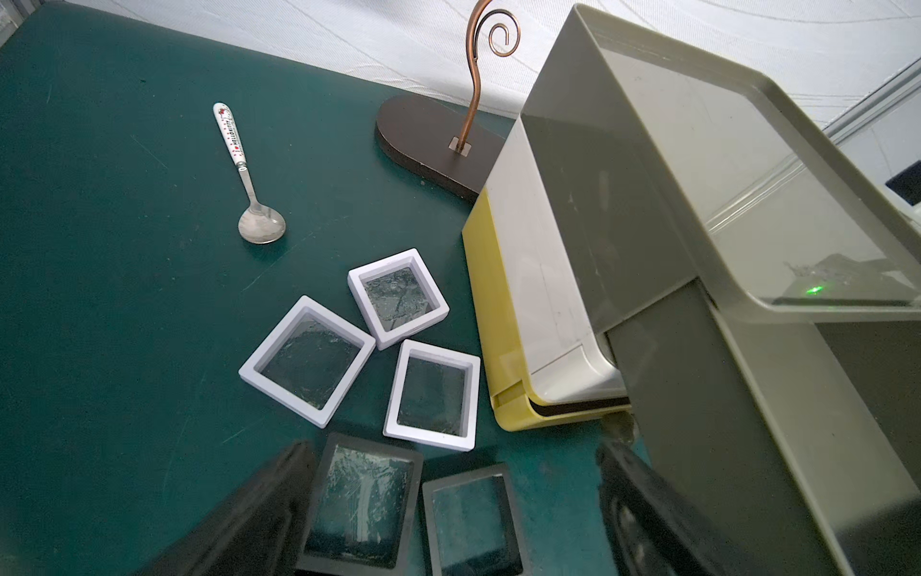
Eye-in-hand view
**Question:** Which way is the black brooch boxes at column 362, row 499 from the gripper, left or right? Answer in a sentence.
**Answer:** It's left for the black brooch boxes at column 362, row 499.

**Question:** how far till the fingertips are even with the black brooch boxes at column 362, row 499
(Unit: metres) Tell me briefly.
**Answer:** Roughly 0.070 metres.

